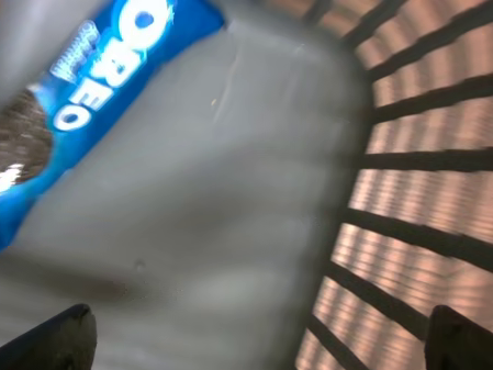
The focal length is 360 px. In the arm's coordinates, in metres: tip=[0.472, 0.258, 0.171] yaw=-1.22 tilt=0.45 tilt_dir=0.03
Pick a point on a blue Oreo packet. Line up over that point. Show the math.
Blue Oreo packet: at (142, 31)
Spot straight below the gripper: (221, 243)
Gap right in the image ≈ -0.045 m
Gap up in the image ≈ 0.116 m
Image right, in the arm's axes = (cos(yaw), sin(yaw)) = (cos(-1.22), sin(-1.22)) = (0.344, -0.939)
Image up, in the arm's axes = (-sin(yaw), cos(yaw)) = (0.939, 0.344)
Move = gap right × image right + gap up × image up = -0.045 × (0.344, -0.939) + 0.116 × (0.939, 0.344) = (0.093, 0.082) m
Goal = tip + move = (0.472, 0.258) + (0.093, 0.082) = (0.565, 0.340) m
Distance to move = √(0.093² + 0.082²) = 0.124 m
Lined up already (within 0.02 m)? 0.124 ≥ 0.02, so no
